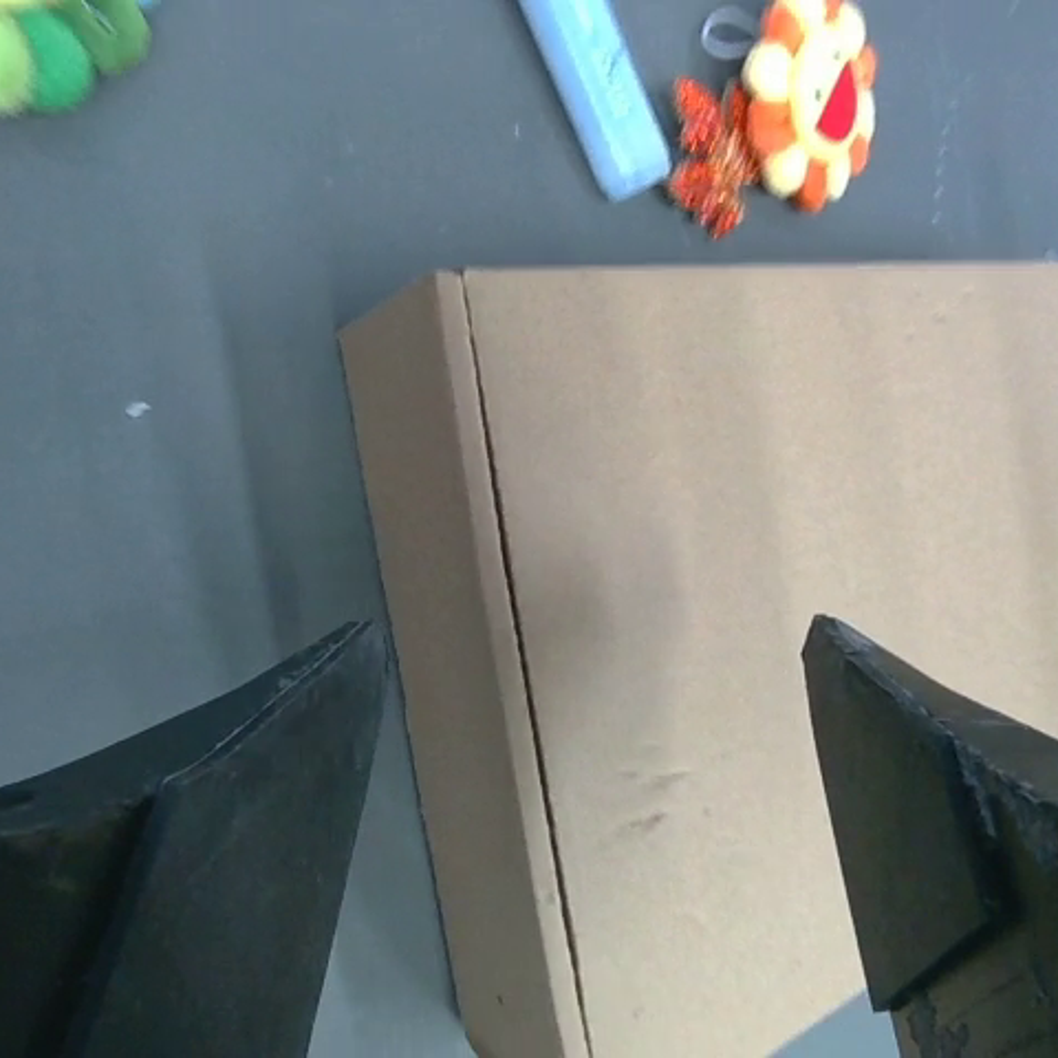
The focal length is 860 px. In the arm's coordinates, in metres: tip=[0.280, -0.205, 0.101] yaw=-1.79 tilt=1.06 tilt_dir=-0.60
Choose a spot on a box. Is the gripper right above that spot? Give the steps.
Box: at (635, 472)
Where the gripper would land: (535, 636)
Gap right in the picture ~ 0.022 m
Gap up in the picture ~ 0.034 m
Picture right, in the arm's axes = (cos(yaw), sin(yaw)) = (cos(-1.79), sin(-1.79)) = (-0.217, -0.976)
Picture up, in the arm's axes = (-sin(yaw), cos(yaw)) = (0.976, -0.217)
Move = gap right * picture right + gap up * picture up = 0.022 * (-0.217, -0.976) + 0.034 * (0.976, -0.217) = (0.028, -0.029) m
Goal = tip + move = (0.280, -0.205) + (0.028, -0.029) = (0.308, -0.234) m
Length of the move = sqrt(0.028**2 + (-0.029)**2) = 0.040 m
Lined up (within 0.02 m)? 0.040 >= 0.02, so no
